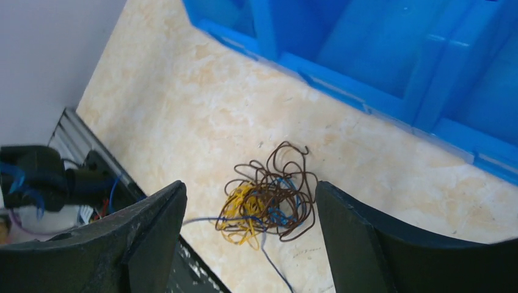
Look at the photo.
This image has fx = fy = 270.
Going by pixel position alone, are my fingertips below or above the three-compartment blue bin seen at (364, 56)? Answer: In the photo, the fingertips are below the three-compartment blue bin seen at (364, 56).
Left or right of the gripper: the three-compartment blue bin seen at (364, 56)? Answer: Right!
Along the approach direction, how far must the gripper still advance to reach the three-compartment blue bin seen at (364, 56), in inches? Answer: Still 6.7 inches.
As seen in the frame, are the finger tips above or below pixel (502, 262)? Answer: The finger tips appear above pixel (502, 262) in the frame.
